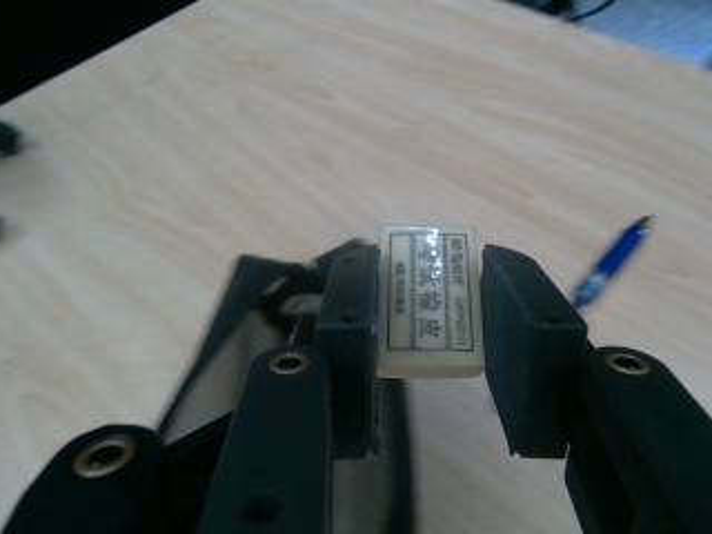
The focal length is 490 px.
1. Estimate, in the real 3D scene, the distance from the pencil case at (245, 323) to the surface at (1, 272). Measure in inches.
8.8
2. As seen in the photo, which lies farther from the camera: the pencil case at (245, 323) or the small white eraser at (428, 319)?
pencil case
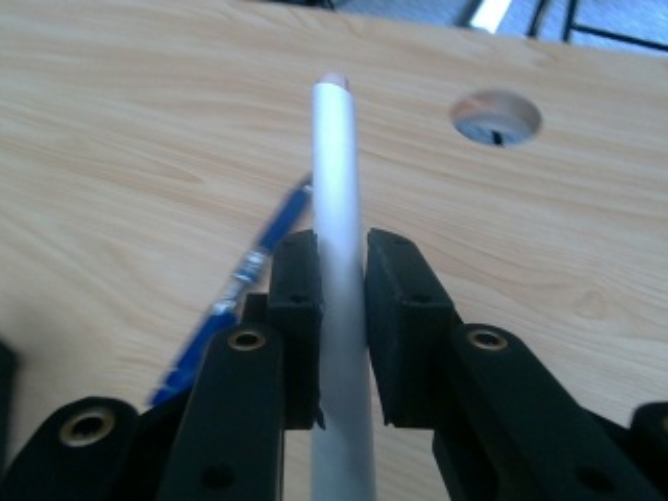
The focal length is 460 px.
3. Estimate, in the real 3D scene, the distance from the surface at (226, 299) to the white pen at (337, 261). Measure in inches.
4.2
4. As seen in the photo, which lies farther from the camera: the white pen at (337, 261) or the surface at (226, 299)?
surface at (226, 299)
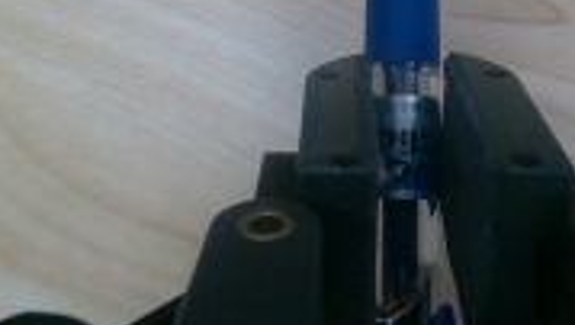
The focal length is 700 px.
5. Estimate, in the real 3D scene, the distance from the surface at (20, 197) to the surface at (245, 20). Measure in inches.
2.3
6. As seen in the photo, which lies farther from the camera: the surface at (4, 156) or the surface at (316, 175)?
surface at (4, 156)
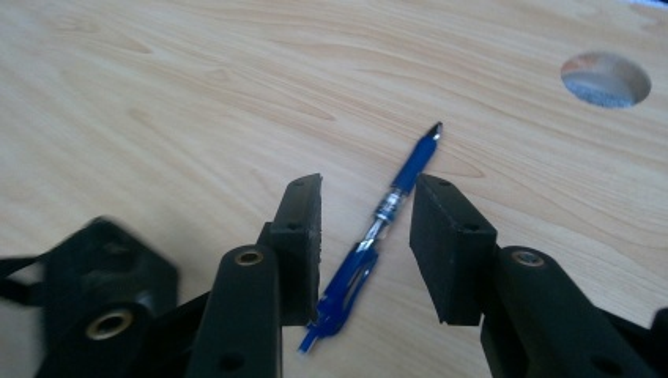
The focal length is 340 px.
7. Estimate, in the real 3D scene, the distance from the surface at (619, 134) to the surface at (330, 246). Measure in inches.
7.1
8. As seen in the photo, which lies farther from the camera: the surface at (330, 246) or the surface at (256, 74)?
surface at (256, 74)
